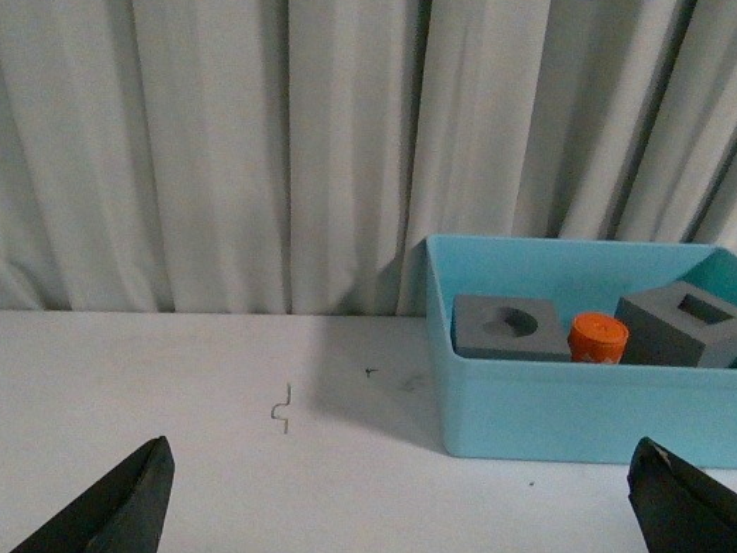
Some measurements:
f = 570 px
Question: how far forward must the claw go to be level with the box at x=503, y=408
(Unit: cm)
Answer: 26.3

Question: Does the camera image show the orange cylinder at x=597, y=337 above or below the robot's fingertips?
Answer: Above

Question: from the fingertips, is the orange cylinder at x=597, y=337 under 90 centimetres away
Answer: Yep

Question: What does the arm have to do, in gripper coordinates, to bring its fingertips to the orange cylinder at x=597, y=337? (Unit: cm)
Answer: 21.2 to the right, 17.8 down, 33.0 forward

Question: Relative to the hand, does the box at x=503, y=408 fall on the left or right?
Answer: right

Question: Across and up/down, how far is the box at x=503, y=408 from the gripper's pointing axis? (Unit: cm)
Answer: 11.7 to the right, 20.0 down

